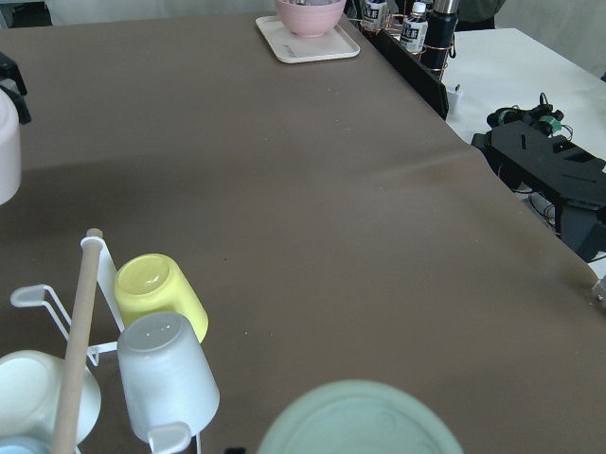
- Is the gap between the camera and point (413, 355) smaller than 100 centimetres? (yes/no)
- Yes
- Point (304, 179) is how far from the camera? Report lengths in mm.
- 742 millimetres
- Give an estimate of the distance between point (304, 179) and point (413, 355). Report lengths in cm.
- 35.2 centimetres
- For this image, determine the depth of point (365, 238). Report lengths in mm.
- 642 millimetres
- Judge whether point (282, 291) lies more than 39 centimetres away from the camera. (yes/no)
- Yes
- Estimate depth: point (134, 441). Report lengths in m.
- 0.433 metres
